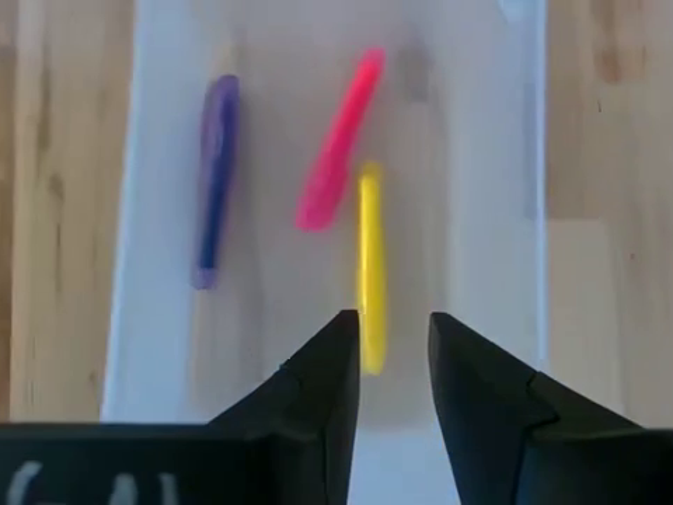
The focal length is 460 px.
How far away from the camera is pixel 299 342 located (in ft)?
0.63

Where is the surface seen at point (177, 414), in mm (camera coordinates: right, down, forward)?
(-65, 66, 187)

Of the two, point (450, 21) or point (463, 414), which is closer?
point (463, 414)

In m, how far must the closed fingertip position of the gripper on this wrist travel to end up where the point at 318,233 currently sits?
0.10

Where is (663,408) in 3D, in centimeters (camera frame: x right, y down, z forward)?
(15.7, 7.5, 20.6)

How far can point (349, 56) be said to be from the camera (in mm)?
207

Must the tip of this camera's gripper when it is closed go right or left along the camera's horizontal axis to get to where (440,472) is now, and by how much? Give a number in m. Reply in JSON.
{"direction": "right", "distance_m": 0.029}

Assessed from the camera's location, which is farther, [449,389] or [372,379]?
[372,379]

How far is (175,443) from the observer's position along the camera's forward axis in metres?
0.04

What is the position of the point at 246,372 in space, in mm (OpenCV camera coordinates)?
(-37, 50, 190)

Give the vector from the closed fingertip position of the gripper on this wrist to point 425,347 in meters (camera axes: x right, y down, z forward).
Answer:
(0.023, 0.021, 0.088)

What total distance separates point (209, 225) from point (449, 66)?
13.1cm

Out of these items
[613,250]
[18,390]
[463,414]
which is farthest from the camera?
[613,250]

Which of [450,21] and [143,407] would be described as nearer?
[143,407]

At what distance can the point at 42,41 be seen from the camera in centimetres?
19.7

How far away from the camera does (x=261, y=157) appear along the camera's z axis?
0.20 m

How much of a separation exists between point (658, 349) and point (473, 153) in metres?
0.13

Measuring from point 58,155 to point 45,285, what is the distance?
0.05m

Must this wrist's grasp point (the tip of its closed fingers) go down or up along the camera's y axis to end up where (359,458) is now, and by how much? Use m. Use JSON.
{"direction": "down", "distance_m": 0.066}

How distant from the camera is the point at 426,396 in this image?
194 mm

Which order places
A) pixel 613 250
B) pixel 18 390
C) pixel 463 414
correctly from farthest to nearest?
pixel 613 250 > pixel 18 390 > pixel 463 414

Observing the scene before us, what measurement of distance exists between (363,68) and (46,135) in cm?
13.7

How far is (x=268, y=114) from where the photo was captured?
20.1 centimetres

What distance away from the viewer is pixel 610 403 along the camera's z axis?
0.670ft

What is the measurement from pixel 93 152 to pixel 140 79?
0.04m

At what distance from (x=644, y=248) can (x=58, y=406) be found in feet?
0.89

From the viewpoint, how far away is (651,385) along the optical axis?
20.7 centimetres
